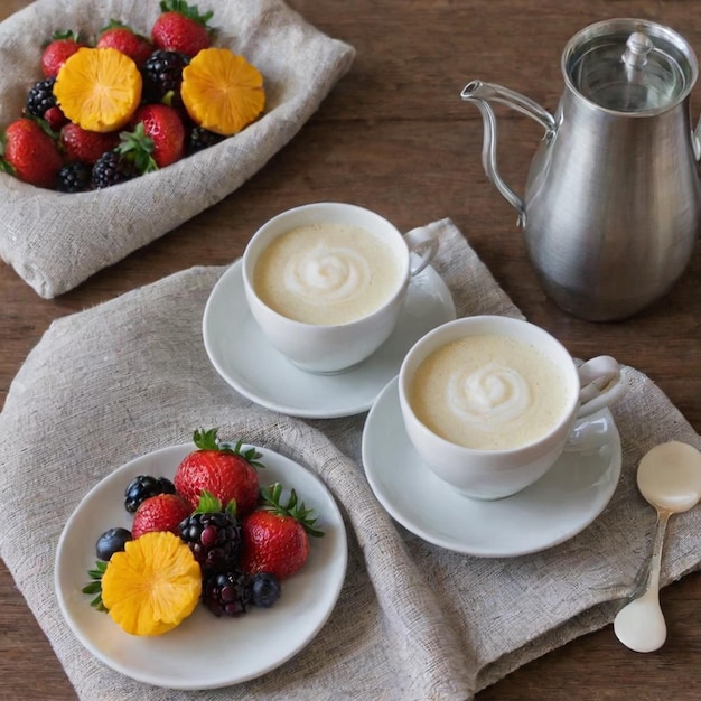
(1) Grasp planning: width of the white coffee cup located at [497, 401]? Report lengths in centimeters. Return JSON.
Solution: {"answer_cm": 10.1}
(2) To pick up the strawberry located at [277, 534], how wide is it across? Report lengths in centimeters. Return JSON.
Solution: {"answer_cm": 3.9}
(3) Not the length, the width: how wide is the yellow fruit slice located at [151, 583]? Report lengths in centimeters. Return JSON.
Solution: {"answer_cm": 5.6}
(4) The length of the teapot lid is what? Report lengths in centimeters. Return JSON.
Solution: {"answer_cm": 8.1}
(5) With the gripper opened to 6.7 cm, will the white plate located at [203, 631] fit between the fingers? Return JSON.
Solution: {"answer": false}
